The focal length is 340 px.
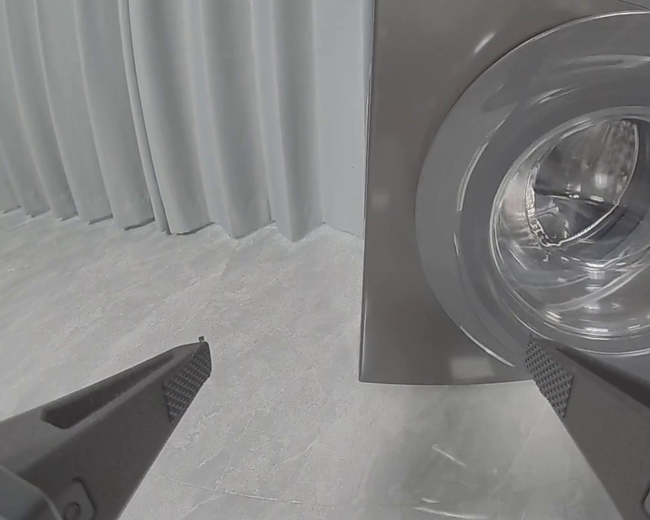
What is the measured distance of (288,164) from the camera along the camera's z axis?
3.071 feet

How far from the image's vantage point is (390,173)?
0.39 m

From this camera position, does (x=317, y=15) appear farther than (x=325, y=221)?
No

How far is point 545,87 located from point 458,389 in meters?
0.60

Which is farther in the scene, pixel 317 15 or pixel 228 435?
pixel 317 15

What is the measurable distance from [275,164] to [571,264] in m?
0.79

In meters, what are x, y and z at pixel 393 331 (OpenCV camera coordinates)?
(0.112, 0.123, 0.569)

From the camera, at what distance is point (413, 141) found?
0.36m

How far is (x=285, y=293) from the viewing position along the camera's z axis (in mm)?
921

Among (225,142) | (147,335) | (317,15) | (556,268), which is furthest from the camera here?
(225,142)

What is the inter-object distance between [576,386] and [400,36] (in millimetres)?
333

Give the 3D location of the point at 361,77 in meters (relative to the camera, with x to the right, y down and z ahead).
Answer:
(0.083, -0.442, 0.739)

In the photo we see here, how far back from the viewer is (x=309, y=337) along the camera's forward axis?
2.656 ft

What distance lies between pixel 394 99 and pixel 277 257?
75.9 cm

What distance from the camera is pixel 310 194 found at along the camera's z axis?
1.04 meters

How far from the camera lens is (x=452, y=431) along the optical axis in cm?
60.8

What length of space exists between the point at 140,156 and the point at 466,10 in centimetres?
95.5

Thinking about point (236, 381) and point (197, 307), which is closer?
point (236, 381)

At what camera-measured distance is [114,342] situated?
0.78m

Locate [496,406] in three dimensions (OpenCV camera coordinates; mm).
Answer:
(335, 314, 635)

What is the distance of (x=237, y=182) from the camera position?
999 millimetres

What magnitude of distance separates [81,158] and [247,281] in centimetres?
73.1

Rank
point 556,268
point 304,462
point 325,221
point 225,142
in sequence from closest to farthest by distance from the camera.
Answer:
point 556,268
point 304,462
point 225,142
point 325,221
